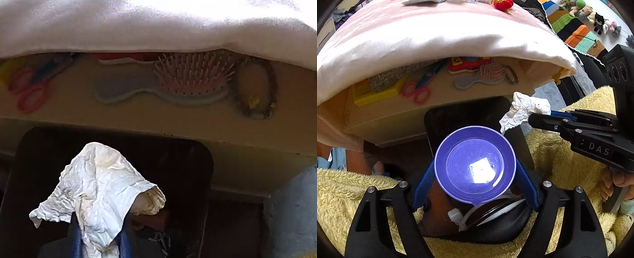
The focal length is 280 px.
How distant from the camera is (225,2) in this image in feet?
0.298

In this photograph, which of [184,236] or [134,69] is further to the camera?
[134,69]

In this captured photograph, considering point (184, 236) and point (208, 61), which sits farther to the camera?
point (208, 61)

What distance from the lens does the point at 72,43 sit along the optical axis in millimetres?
110

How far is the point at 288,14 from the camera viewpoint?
86 mm

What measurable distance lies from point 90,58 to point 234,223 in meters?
0.322

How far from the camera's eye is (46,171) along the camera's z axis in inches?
9.51

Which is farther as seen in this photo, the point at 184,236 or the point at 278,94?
the point at 278,94

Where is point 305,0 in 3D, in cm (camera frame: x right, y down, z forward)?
(5.8, -4.9, 8.6)

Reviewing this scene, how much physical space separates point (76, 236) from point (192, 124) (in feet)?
0.542

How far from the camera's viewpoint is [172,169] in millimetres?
231

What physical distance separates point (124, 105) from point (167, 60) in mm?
59

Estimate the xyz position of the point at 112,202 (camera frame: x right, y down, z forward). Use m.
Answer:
(-0.018, 0.028, 0.103)

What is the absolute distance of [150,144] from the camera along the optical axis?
243mm

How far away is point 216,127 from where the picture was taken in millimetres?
236

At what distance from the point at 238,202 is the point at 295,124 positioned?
0.226m

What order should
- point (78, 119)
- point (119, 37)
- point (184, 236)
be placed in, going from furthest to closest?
point (78, 119) > point (184, 236) > point (119, 37)

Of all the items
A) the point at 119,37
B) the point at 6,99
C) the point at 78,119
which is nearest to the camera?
the point at 119,37

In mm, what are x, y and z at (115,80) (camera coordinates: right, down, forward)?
(-41, -48, 263)

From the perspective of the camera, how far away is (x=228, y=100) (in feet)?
0.796

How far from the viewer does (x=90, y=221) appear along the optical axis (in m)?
0.098

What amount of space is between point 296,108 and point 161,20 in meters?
0.190
